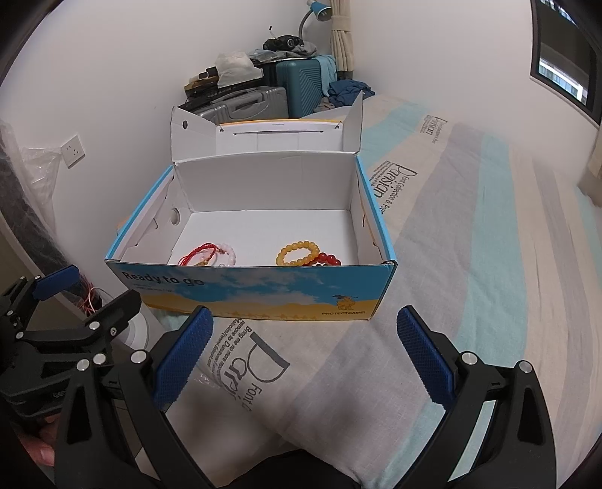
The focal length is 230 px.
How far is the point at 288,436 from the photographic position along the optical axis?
21.3 cm

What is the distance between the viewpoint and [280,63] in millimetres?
777

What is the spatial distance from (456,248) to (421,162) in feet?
1.14

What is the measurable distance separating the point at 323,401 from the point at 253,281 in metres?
0.16

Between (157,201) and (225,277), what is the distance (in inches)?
8.58

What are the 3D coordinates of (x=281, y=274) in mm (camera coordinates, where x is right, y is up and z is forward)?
(-23, -26, 209)

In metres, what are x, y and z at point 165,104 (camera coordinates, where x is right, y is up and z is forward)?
(-0.562, 0.565, 0.672)

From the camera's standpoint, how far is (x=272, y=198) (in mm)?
415

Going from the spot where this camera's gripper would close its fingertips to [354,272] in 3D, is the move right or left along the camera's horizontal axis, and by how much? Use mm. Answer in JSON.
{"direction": "right", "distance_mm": 42}

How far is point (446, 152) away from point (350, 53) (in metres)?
0.75

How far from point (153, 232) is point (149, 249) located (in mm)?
30

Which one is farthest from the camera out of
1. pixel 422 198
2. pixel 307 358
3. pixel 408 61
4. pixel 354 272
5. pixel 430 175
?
pixel 408 61

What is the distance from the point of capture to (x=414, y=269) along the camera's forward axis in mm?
331

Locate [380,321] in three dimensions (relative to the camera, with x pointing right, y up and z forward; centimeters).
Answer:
(9.5, -9.8, 27.9)

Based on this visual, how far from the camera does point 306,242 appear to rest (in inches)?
14.27

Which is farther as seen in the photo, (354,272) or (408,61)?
(408,61)

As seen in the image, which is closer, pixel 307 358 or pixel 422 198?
pixel 307 358

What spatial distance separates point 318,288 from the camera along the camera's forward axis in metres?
0.23

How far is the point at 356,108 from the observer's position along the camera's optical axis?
0.36 meters

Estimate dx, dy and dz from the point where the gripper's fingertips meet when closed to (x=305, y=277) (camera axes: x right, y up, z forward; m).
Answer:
(-0.002, 0.008, 0.083)

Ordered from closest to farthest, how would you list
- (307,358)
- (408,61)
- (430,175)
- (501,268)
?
(307,358)
(501,268)
(430,175)
(408,61)

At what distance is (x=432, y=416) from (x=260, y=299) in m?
0.25

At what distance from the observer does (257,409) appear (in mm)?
238

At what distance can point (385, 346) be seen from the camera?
0.26 meters

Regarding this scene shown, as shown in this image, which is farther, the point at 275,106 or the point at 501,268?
the point at 275,106

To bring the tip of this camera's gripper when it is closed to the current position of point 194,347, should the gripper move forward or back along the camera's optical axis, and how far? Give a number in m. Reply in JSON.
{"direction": "back", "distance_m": 0.043}

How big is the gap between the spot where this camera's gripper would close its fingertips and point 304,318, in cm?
15.8
